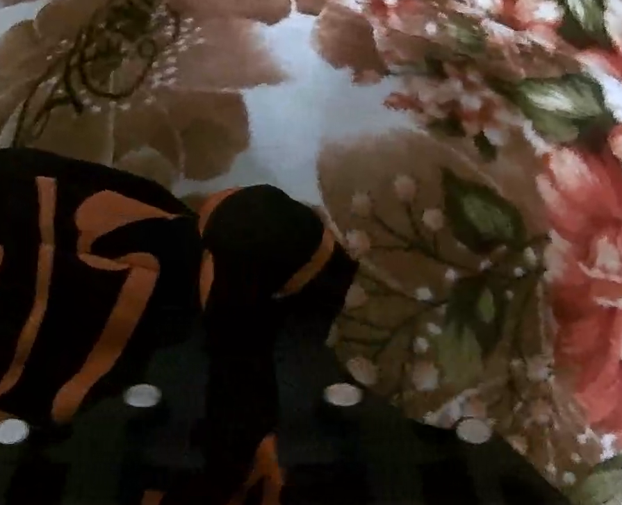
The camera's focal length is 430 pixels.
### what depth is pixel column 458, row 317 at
15.1 centimeters.

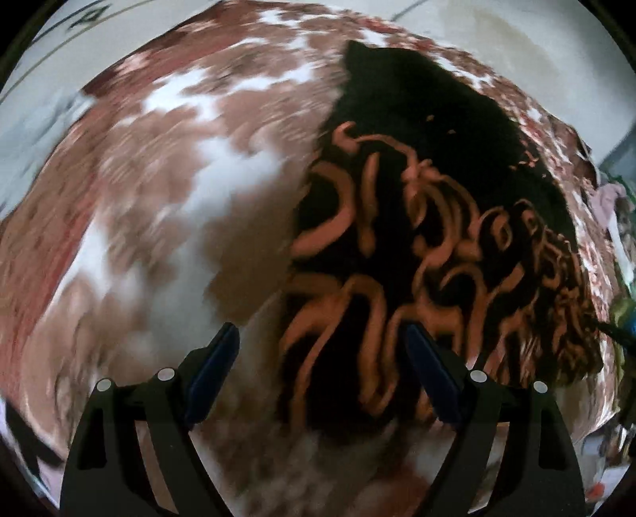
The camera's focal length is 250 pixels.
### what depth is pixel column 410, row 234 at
18.9 centimeters.

